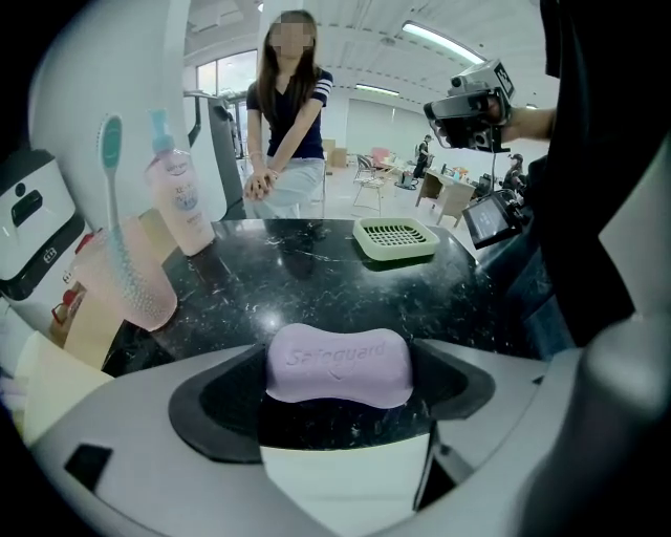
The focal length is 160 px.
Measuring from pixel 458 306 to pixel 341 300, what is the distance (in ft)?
0.442

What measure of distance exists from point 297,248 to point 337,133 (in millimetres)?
6307

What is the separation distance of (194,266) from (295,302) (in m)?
0.154

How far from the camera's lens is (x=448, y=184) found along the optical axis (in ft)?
6.419

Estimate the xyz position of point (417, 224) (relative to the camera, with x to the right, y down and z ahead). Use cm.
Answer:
(14.3, -7.5, 25.8)

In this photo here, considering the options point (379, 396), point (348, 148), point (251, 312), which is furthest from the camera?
point (348, 148)

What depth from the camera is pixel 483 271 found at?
0.655 ft

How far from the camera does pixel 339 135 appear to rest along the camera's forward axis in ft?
14.995

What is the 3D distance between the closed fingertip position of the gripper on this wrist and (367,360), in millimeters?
37

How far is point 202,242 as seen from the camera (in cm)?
18.9

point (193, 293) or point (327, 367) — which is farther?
point (193, 293)

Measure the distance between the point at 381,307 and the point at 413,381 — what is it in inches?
3.25

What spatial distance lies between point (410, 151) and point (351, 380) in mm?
6485

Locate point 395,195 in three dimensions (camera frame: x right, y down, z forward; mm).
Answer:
(1293, -1571, 3183)

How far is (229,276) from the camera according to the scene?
0.163 meters

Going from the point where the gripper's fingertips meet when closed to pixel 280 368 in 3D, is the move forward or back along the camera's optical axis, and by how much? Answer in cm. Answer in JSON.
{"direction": "back", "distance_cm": 3.8}

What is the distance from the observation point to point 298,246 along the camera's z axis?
0.210 meters

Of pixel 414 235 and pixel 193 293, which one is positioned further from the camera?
pixel 414 235

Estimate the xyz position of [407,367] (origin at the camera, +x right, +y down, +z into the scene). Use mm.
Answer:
(37, 53, 71)

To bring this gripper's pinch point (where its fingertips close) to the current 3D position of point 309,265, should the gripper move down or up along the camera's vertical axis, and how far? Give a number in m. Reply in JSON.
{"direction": "up", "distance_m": 0.055}

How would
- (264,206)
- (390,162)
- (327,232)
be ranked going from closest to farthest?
(327,232)
(264,206)
(390,162)

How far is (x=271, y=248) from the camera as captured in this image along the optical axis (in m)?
0.205

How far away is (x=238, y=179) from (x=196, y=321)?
50.87 inches

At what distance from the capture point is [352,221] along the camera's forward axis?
0.274 m

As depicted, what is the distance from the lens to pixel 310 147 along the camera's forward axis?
633 mm

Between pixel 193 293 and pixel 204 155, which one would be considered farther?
pixel 204 155

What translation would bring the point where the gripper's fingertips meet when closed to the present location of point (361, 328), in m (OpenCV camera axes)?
(0.013, 0.001, 0.022)
